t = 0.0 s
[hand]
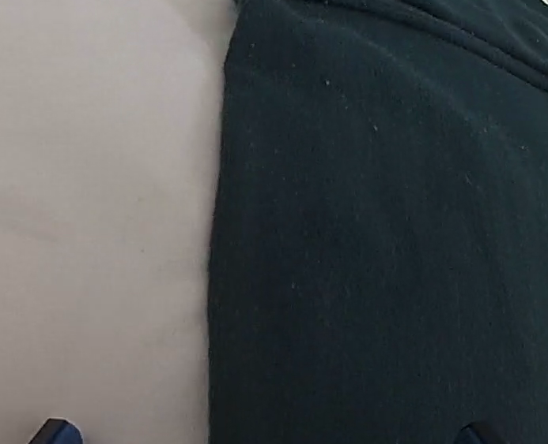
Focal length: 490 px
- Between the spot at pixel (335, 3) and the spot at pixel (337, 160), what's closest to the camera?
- The spot at pixel (337, 160).
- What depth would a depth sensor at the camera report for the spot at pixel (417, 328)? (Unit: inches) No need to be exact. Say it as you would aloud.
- Five inches.
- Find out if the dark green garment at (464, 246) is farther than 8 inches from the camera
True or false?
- False.
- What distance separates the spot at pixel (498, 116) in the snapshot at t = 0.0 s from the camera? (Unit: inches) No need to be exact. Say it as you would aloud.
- Eight inches.
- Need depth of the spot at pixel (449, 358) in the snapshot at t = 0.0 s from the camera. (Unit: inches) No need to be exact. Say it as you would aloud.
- Five inches.
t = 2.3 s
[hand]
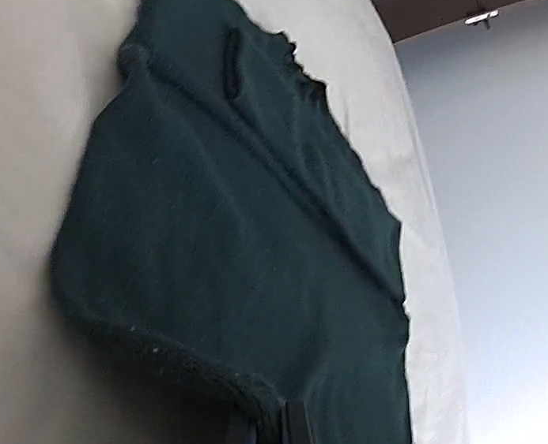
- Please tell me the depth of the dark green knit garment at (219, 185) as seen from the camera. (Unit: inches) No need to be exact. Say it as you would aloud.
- Nine inches.
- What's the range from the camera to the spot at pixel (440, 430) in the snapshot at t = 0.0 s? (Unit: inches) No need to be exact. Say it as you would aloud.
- Five inches.
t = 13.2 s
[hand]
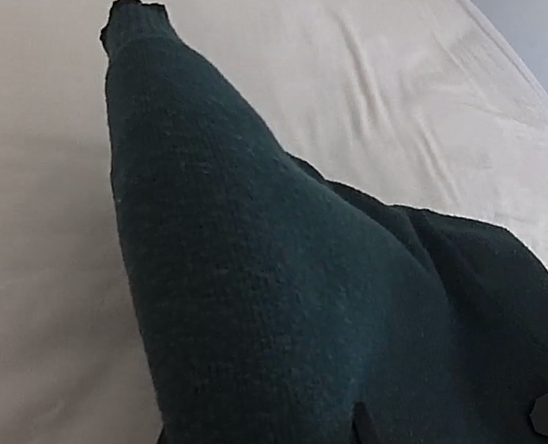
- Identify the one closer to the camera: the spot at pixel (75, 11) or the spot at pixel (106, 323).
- The spot at pixel (106, 323).
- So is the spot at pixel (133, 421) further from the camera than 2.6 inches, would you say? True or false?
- True.
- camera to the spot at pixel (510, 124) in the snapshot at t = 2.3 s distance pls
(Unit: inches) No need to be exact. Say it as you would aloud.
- Sixty-seven inches.
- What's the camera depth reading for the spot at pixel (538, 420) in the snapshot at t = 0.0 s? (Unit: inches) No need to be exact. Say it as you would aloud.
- Five inches.
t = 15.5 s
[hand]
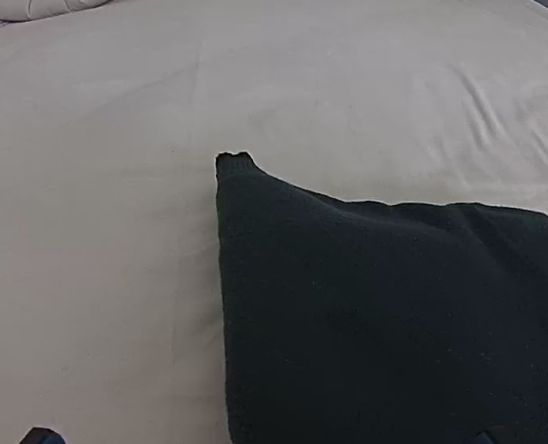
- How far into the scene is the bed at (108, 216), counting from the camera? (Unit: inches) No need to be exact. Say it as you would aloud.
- Thirteen inches.
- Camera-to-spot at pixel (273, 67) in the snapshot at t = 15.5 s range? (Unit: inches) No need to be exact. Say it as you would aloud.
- Twenty-two inches.
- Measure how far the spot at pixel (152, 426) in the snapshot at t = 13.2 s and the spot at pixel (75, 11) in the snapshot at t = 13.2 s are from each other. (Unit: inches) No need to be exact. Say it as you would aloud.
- Eleven inches.
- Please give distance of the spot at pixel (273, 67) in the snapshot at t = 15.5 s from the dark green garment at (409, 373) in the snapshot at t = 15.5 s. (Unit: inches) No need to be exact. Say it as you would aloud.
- Seventeen inches.
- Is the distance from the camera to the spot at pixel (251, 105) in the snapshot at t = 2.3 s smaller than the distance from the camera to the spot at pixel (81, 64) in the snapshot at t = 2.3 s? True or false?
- False.
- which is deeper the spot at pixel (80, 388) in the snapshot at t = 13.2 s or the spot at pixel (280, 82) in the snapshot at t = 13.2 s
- The spot at pixel (280, 82) in the snapshot at t = 13.2 s.
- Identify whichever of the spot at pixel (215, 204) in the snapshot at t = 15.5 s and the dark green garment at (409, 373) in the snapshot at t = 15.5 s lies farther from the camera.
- The spot at pixel (215, 204) in the snapshot at t = 15.5 s.
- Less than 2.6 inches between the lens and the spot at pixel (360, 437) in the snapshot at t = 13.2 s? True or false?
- False.
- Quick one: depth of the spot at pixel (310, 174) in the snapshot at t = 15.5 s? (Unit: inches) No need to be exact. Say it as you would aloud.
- Fourteen inches.
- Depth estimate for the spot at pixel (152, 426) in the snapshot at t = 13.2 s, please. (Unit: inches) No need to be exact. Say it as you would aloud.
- Six inches.
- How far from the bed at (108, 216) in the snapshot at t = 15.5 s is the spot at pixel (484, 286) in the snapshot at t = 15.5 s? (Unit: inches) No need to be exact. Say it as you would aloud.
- Ten inches.
